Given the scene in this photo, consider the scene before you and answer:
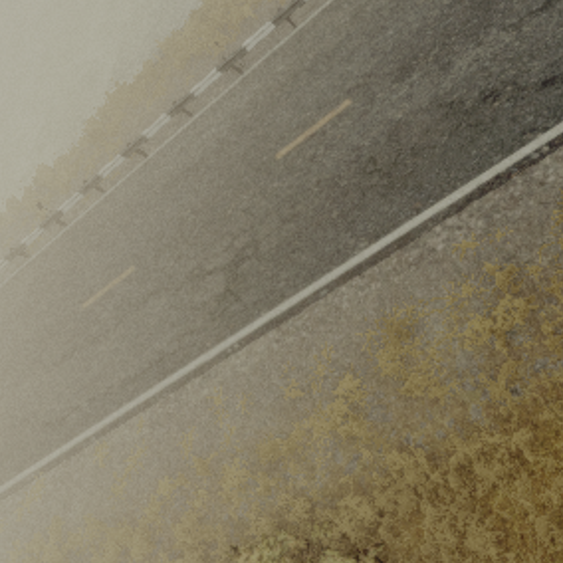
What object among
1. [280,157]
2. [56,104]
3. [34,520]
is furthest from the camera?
[56,104]

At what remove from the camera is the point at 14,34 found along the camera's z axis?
109 feet

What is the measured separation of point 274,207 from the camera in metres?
14.8

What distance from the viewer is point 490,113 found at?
480 inches

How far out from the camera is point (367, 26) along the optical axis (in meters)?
14.8

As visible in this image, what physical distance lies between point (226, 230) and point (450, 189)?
5.61 m

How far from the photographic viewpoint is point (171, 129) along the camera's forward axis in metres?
18.9

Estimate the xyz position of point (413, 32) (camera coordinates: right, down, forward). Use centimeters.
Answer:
(291, -559, 1388)

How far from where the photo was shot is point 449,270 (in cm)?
1201

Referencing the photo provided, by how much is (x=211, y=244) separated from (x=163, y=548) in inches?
264

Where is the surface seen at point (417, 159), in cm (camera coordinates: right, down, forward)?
(268, -251, 1287)

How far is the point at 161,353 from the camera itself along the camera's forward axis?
1566cm

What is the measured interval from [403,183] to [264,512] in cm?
692

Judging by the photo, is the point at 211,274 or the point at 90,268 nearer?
the point at 211,274

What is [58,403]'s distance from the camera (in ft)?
57.4

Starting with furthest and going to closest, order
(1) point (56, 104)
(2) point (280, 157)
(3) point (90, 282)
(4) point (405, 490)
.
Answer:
(1) point (56, 104) > (3) point (90, 282) > (2) point (280, 157) > (4) point (405, 490)

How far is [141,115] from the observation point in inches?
800

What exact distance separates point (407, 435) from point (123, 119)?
14524 mm

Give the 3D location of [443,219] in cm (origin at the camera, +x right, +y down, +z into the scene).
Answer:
(300, -125, 1231)

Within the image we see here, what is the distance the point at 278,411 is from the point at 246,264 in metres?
3.40

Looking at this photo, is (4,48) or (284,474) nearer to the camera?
(284,474)

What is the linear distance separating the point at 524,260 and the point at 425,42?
5420mm

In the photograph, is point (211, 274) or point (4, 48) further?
point (4, 48)
